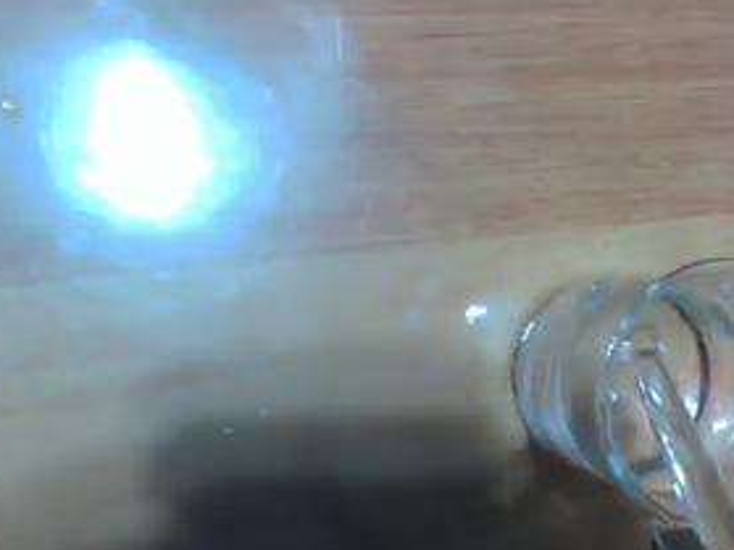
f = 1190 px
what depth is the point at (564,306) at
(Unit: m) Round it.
Close to 0.37 m.
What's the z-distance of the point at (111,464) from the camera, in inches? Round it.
Depth: 14 in.
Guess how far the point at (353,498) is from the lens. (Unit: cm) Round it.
Somewhere near 37 cm.
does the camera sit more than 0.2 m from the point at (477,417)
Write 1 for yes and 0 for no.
1
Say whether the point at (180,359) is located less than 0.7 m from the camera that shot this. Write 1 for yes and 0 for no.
1
